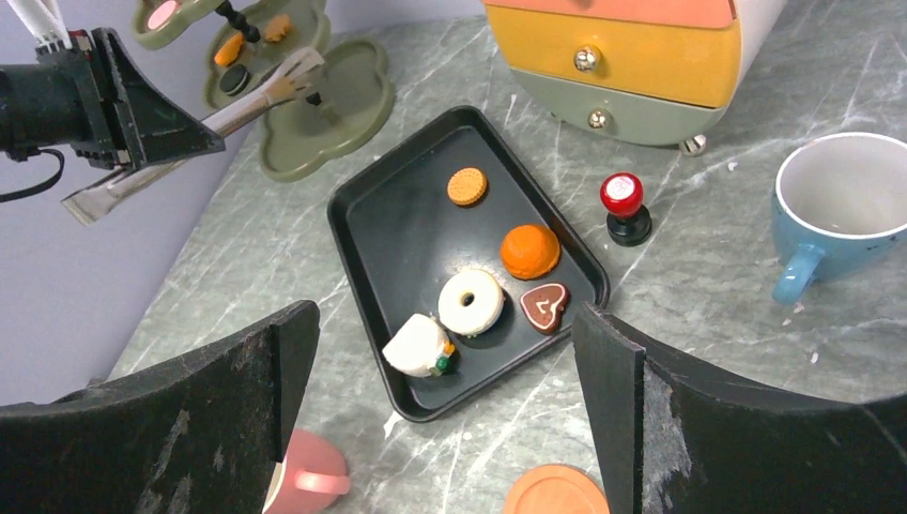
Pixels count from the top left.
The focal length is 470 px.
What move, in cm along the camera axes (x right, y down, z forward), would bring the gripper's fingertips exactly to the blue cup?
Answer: (29.1, -6.2, 19.7)
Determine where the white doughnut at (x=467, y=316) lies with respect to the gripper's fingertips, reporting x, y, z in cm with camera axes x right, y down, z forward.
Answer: (1.2, 4.2, 30.8)
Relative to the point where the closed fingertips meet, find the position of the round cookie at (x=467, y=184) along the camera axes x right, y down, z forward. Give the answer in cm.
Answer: (1.3, -10.2, 40.2)
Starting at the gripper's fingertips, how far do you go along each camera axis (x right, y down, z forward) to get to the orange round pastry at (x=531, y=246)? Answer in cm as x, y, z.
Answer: (7.5, -2.7, 31.8)
